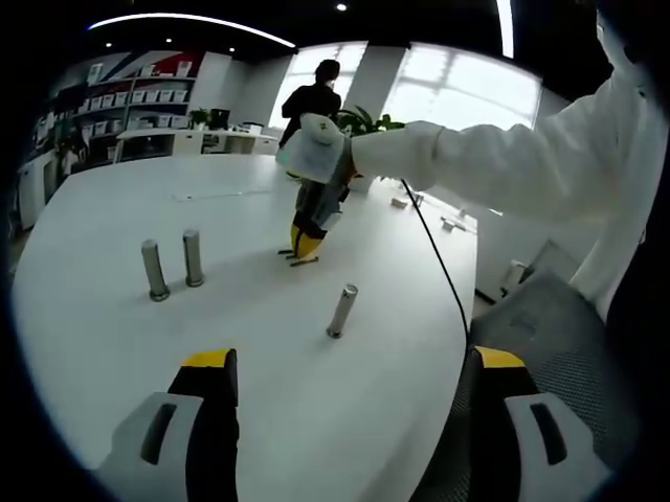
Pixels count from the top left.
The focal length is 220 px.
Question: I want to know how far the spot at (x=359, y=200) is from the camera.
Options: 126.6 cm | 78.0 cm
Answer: 78.0 cm

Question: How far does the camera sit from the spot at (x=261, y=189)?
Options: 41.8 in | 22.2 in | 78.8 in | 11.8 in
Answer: 22.2 in

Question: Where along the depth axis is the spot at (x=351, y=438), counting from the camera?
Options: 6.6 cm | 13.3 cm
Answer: 13.3 cm

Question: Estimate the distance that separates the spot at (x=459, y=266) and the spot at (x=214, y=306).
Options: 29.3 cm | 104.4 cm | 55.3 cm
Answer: 55.3 cm

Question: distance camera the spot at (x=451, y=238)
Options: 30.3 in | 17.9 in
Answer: 30.3 in

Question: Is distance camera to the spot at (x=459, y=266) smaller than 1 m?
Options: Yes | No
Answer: Yes

